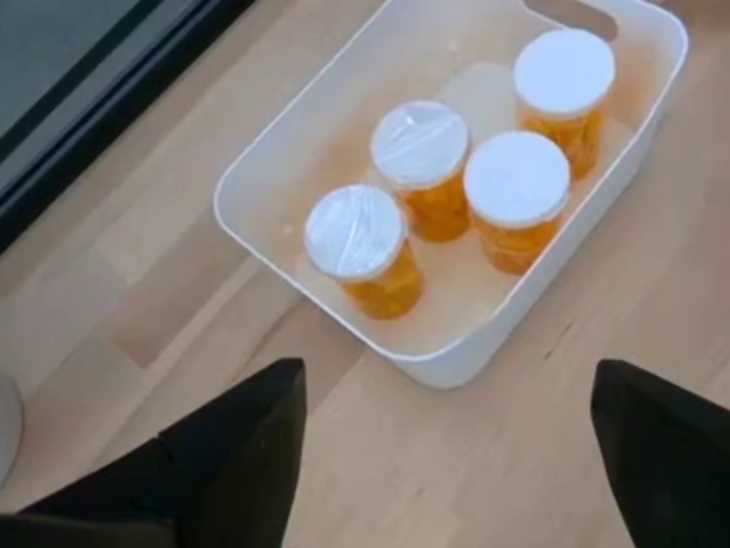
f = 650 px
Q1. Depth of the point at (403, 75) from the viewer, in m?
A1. 0.361 metres

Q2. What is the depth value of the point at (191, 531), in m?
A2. 0.063 metres

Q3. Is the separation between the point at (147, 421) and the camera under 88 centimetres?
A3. Yep

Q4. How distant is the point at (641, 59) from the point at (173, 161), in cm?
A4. 28.9 centimetres

